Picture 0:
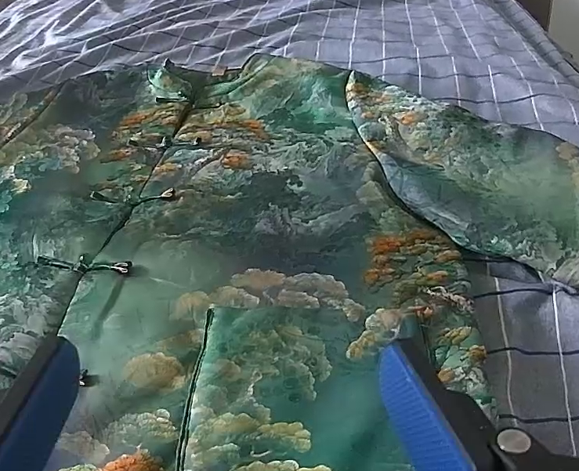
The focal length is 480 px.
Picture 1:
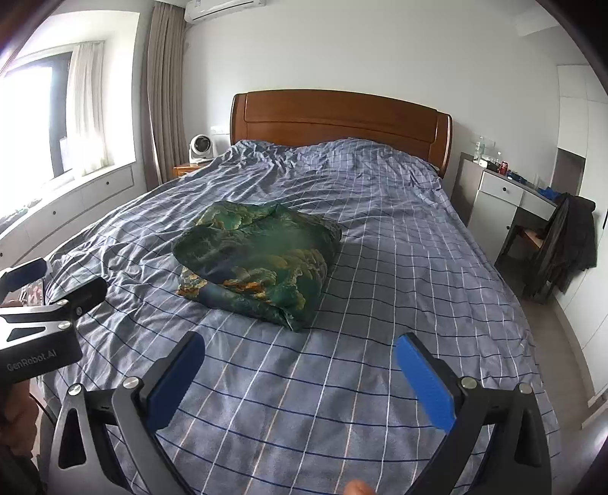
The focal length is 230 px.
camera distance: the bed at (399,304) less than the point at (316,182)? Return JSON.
{"value": true}
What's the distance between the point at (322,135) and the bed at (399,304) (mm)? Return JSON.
{"value_mm": 1608}
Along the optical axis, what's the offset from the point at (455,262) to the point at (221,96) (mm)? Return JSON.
{"value_mm": 1174}
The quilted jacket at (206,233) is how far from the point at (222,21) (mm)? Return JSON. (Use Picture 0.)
{"value_mm": 595}
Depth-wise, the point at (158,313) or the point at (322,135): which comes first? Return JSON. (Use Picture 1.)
{"value": "point at (158,313)"}
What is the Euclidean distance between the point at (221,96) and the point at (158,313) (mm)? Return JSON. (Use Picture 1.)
{"value_mm": 2256}
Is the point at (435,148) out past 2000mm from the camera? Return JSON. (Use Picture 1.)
{"value": false}
